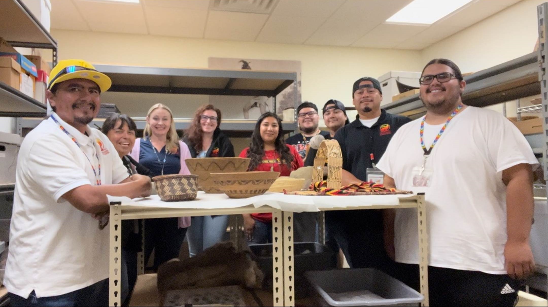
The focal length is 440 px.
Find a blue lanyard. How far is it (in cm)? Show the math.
Location: (79, 146)
Endpoints: (52, 114), (101, 182)
Span in the image = √((101 - 52)² + (182 - 114)²) = 84 px
True span ≈ 36.7 cm
Depth = focal length · true span / span in the image = 440 · 36.7 / 84 = 192.2 cm
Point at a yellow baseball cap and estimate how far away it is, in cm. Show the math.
Location: (78, 73)
Endpoints: (51, 70), (112, 81)
Span in the image = √((112 - 51)² + (81 - 70)²) = 62 px
True span ≈ 26.5 cm
Depth = focal length · true span / span in the image = 440 · 26.5 / 62 = 188.1 cm
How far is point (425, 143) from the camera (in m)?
2.03
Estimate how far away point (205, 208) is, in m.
1.53
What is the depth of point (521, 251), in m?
1.77
